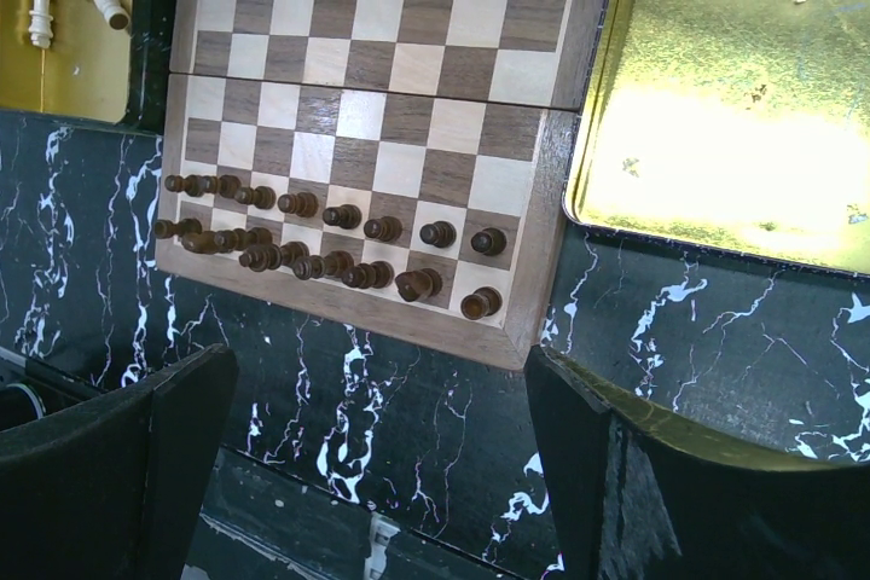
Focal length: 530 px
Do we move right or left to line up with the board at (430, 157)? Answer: right
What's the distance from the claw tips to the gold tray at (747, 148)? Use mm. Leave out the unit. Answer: 229
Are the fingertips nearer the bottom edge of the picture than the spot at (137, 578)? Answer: no
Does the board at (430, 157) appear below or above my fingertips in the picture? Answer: above
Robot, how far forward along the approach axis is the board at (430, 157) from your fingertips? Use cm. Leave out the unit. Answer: 17.2
